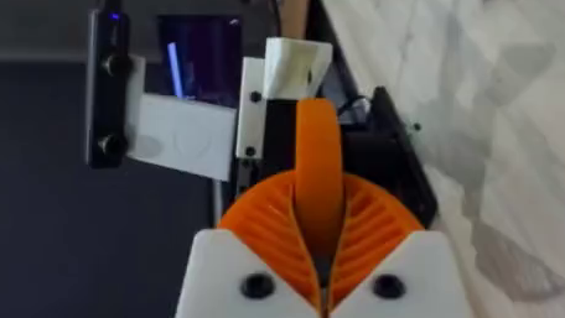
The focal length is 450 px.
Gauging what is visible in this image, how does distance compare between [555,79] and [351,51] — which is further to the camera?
[351,51]

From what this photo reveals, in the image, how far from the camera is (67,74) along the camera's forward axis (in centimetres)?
199.2

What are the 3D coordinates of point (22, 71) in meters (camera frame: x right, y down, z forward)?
(-1.093, -0.372, 1.989)

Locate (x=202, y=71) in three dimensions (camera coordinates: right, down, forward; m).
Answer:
(-0.378, -0.420, 2.194)

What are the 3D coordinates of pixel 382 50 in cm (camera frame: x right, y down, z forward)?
(12.7, -13.8, 56.8)

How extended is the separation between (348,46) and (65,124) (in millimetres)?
1494

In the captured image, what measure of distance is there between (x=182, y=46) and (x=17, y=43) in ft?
2.221

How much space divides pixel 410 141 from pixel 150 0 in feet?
7.603

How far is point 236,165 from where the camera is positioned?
0.349 meters

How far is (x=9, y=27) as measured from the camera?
1980 millimetres

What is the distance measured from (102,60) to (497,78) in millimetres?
309

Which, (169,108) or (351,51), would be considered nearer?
(169,108)

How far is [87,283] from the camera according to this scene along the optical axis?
1536 millimetres

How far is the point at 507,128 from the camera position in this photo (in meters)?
0.324

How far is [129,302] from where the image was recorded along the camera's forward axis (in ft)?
4.969

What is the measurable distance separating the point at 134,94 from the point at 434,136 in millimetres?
278

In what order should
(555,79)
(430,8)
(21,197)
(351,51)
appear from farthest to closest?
(21,197)
(351,51)
(430,8)
(555,79)

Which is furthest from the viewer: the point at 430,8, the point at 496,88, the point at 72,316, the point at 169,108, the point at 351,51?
the point at 72,316

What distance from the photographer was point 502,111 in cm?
32.9

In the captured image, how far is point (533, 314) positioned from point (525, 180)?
0.093m

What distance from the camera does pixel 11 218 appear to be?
163.9 cm

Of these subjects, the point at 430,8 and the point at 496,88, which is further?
the point at 430,8

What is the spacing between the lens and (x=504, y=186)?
12.95 inches
